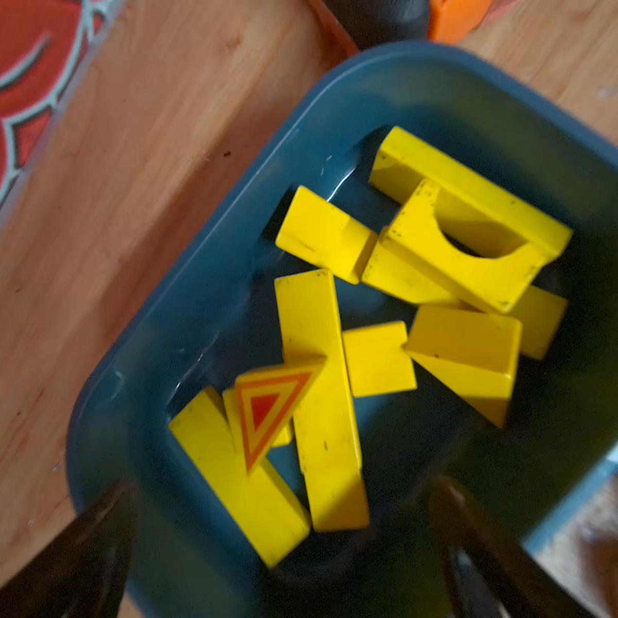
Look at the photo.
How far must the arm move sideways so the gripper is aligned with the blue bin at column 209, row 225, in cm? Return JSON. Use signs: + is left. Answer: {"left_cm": 3.1}
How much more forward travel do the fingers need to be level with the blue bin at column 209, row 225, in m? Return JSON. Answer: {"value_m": 0.084}
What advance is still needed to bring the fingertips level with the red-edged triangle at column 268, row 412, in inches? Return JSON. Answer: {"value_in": 1.8}
